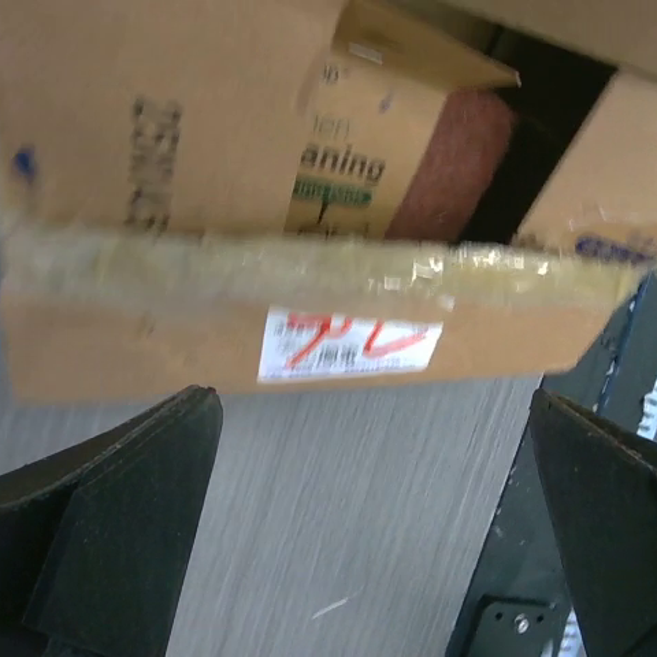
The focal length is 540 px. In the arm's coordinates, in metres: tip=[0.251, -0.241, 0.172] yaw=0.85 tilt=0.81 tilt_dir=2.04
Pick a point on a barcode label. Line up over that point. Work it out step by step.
Barcode label: pixel (307, 345)
Going straight down, the gripper lands at: (313, 356)
Error right in the picture ~ -0.003 m
Error up in the picture ~ 0.005 m
Picture right, in the arm's axes = (cos(yaw), sin(yaw)) = (cos(0.85), sin(0.85)) = (0.660, 0.751)
Picture up, in the arm's axes = (-sin(yaw), cos(yaw)) = (-0.751, 0.660)
Move = error right * picture right + error up * picture up = -0.003 * (0.660, 0.751) + 0.005 * (-0.751, 0.660) = (-0.006, 0.001) m
Target = tip + move = (0.251, -0.241) + (-0.006, 0.001) = (0.245, -0.240) m
Length of the move = sqrt((-0.006)**2 + 0.001**2) = 0.006 m
Already lined up (within 0.02 m)? 0.006 < 0.02, so yes
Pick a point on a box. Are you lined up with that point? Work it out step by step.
Box: pixel (103, 318)
Going straight down, the gripper lands at: (313, 356)
Error right in the picture ~ -0.070 m
Error up in the picture ~ 0.019 m
Picture right, in the arm's axes = (cos(yaw), sin(yaw)) = (cos(0.85), sin(0.85)) = (0.660, 0.751)
Picture up, in the arm's axes = (-sin(yaw), cos(yaw)) = (-0.751, 0.660)
Move = error right * picture right + error up * picture up = -0.070 * (0.660, 0.751) + 0.019 * (-0.751, 0.660) = (-0.060, -0.040) m
Target = tip + move = (0.251, -0.241) + (-0.060, -0.040) = (0.191, -0.281) m
Length of the move = sqrt((-0.060)**2 + (-0.040)**2) = 0.072 m
Lined up (within 0.02 m)? 0.072 >= 0.02, so no
